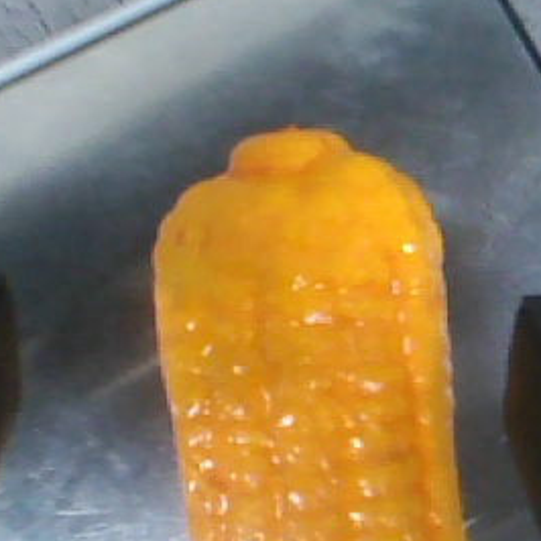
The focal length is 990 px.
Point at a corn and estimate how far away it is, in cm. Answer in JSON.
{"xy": [299, 297], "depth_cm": 13.3}
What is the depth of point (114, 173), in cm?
18.0
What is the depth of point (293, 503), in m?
0.129
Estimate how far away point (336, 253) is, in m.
0.134
